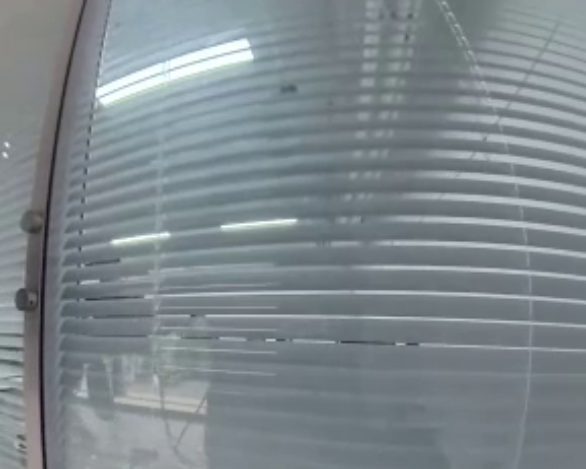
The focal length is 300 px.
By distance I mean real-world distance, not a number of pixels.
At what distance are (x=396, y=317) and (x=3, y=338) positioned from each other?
498mm

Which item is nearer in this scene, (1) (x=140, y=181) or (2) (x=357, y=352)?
(2) (x=357, y=352)

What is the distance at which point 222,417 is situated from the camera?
24.8 cm

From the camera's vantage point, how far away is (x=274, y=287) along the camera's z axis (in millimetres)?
287

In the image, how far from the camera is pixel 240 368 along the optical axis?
0.263m

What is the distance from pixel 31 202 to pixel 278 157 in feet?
1.146

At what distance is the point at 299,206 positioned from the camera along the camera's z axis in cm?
31.1

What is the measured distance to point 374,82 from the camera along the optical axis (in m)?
0.352

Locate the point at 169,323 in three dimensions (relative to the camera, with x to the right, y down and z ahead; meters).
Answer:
(-0.121, 0.087, 0.281)

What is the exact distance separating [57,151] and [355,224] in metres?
0.394

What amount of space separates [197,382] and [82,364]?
5.92 inches

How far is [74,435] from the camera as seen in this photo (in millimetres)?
240

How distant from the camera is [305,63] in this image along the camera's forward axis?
367 millimetres

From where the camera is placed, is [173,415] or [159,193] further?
[159,193]

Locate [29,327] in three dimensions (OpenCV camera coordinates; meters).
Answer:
(-0.321, 0.099, 0.272)

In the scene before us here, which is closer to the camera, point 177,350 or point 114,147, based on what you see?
point 177,350

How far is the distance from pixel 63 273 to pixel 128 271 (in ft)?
0.325

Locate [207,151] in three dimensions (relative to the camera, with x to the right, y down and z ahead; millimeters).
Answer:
(-88, -94, 340)

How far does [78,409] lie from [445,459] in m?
0.391

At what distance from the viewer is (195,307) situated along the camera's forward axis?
0.934 feet

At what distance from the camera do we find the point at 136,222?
0.321 meters
